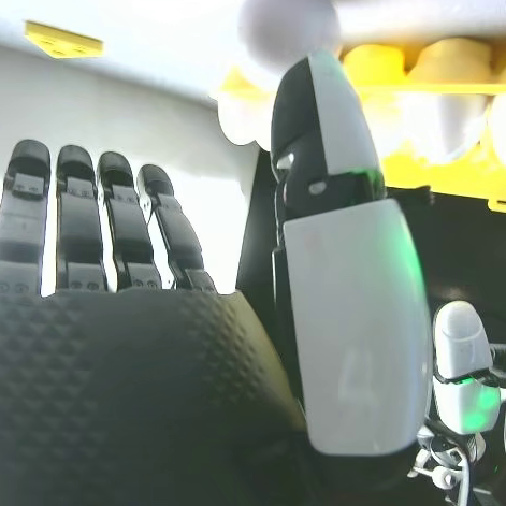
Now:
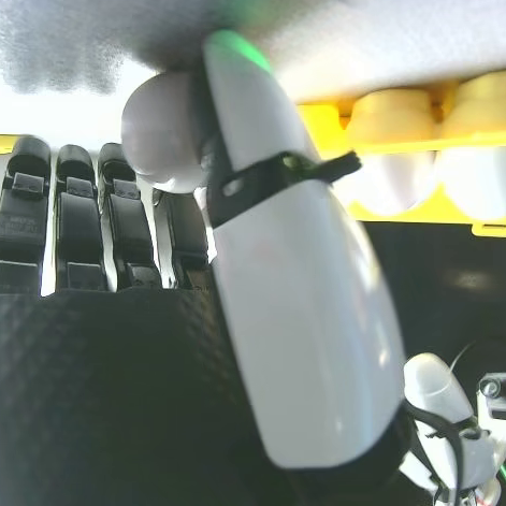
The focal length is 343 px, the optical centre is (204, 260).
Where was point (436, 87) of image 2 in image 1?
[499, 42]
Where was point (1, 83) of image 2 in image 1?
out of view
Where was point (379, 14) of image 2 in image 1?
out of view
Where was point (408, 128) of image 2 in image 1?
[469, 74]
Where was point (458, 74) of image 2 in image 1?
out of view
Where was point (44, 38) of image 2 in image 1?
out of view
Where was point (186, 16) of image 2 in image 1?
out of view
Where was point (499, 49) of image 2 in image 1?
out of view
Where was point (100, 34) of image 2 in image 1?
out of view
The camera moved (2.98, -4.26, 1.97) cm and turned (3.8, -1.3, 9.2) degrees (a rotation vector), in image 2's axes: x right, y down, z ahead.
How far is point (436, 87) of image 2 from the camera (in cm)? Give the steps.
Same point in image 1: (499, 42)
Lens distortion: too large to triangulate
Depth by eye ≈ 14.0 cm
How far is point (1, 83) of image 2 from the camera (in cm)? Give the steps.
Same point in image 1: out of view, so can't triangulate
Depth by eye ≈ 13.6 cm
